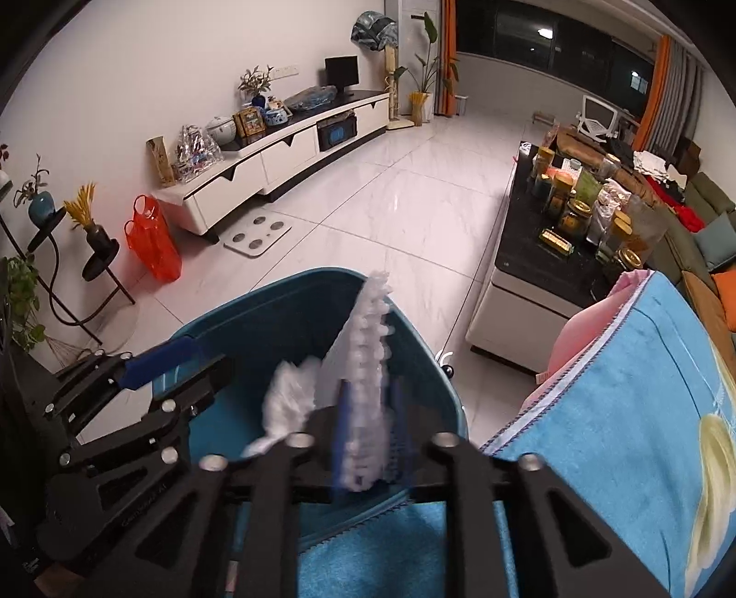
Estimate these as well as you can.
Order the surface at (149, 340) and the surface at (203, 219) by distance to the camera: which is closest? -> Closer: the surface at (149, 340)
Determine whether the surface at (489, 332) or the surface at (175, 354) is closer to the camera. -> The closer one is the surface at (175, 354).
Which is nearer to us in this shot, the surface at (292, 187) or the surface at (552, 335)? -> The closer one is the surface at (552, 335).
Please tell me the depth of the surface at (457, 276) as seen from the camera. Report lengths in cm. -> It's 114.2 centimeters away.
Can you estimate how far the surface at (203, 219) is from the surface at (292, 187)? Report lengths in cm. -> I'd say 67.5 centimeters.
